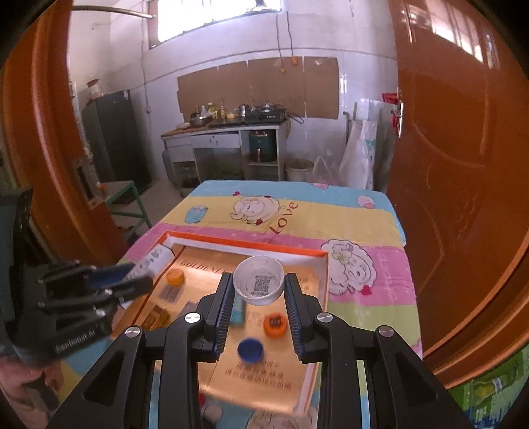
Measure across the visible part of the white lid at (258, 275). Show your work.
Real size ≈ 3.1 cm
Edge pixels: (258, 255), (258, 305)
Size in the image = 305 - 255 = 50 px
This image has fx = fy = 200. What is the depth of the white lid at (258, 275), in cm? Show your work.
Depth = focal length · real size / size in the image = 200 · 3.1 / 50 = 12.4 cm
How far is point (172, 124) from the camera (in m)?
2.208
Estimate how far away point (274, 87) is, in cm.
169.9
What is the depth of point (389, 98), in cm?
106.8
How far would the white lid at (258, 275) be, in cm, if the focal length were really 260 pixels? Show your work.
Depth = focal length · real size / size in the image = 260 · 3.1 / 50 = 16.1 cm
